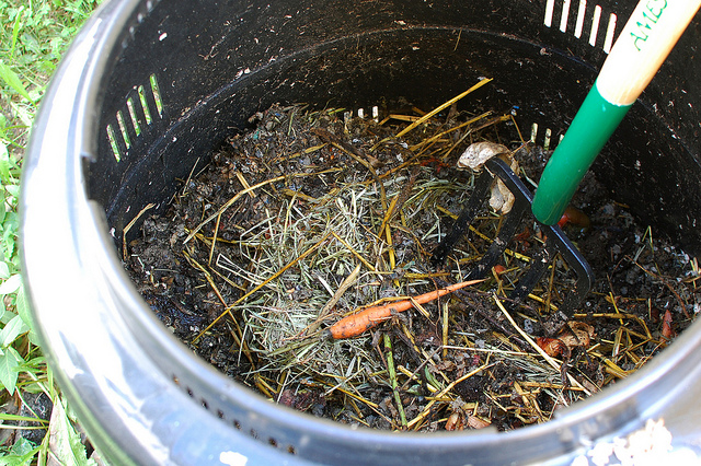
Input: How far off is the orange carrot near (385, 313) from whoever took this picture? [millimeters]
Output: 823 mm
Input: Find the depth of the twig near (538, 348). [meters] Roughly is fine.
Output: 0.82 m
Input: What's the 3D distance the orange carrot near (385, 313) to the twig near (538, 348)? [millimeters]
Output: 158 mm
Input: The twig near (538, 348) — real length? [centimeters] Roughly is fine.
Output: 14 cm
